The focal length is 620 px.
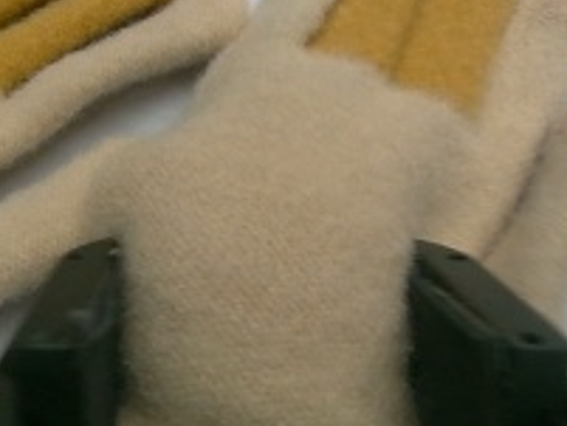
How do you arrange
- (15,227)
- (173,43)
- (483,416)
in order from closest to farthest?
(483,416) → (15,227) → (173,43)

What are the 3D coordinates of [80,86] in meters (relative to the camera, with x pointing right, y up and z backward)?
(-0.041, 0.026, -0.122)

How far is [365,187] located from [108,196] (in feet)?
0.126

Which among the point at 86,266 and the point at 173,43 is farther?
the point at 173,43

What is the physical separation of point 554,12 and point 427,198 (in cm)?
6.4

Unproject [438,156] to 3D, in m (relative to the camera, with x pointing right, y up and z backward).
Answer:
(0.024, 0.009, -0.103)

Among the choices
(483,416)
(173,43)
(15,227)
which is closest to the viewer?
(483,416)

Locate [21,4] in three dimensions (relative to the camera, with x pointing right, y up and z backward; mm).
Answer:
(-59, 47, -134)

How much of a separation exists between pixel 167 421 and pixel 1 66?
85mm

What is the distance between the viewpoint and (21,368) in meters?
0.063

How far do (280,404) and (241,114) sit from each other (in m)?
0.045

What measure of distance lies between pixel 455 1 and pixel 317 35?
0.030 m

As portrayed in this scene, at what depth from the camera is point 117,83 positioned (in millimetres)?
126

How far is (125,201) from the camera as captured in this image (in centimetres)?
8.9

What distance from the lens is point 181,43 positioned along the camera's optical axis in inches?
5.19

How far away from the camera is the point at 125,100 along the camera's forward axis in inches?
5.19

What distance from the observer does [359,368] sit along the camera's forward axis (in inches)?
3.23

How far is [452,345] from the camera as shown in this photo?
0.078 m

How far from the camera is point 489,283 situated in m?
0.085

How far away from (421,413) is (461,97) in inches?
2.26

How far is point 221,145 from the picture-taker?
93mm

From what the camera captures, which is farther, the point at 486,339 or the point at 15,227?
the point at 15,227
